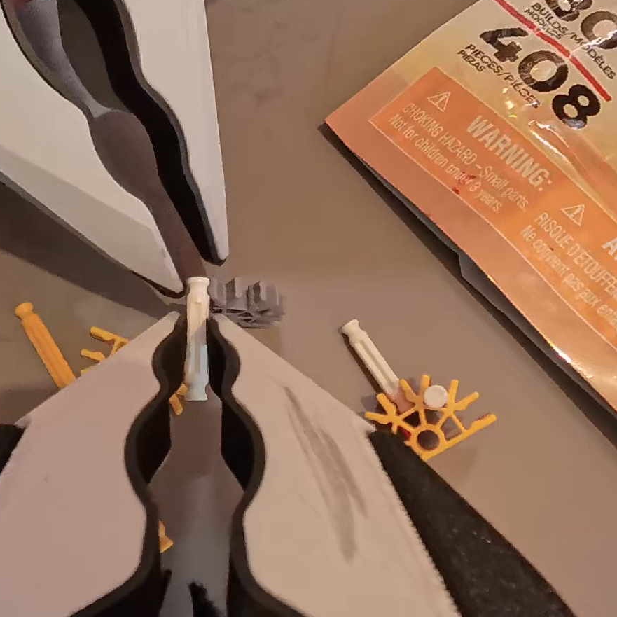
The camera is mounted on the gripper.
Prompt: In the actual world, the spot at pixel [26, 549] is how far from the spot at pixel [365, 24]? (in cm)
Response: 22

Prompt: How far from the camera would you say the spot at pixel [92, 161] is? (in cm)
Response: 13

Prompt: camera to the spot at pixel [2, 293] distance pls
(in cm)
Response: 17

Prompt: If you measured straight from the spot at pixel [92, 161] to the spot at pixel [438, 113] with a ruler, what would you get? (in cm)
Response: 13

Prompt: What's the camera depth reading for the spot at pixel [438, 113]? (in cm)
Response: 21

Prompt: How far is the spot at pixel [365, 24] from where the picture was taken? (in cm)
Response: 23

